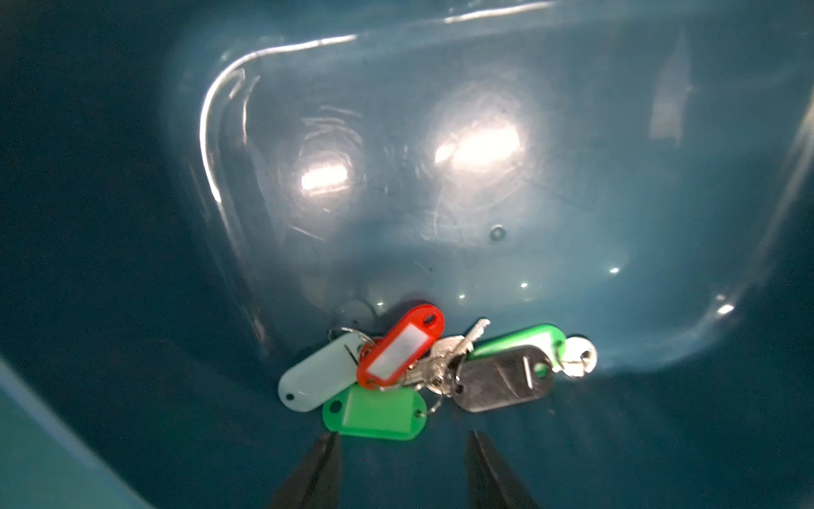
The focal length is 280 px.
Given the gripper's current pointing direction, how far ahead of the fingertips is the red-tagged key?
Answer:
4.3 cm
Estimate the sideways and vertical offset of the red-tagged key from the gripper's line of sight.
Answer:
0.6 cm right, then 0.4 cm up
